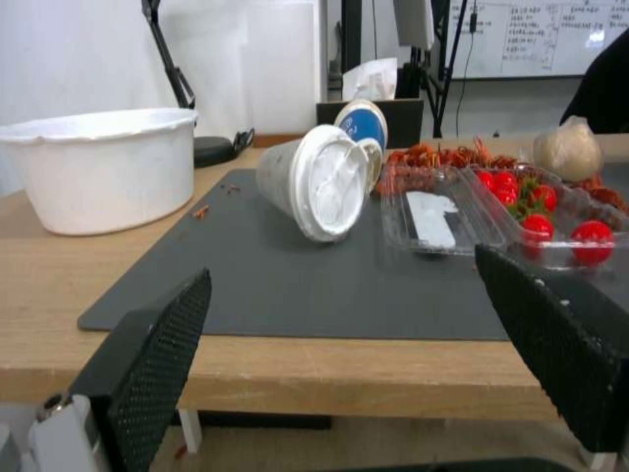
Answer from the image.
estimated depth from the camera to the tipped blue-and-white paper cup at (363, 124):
48.2 cm
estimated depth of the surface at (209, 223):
40.0 cm
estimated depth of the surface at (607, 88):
150.8 cm
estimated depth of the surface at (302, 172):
29.6 cm
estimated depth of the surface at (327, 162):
30.8 cm
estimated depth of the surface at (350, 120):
48.7 cm
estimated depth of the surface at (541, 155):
47.7 cm
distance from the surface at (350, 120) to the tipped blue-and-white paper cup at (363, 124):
2.1 cm
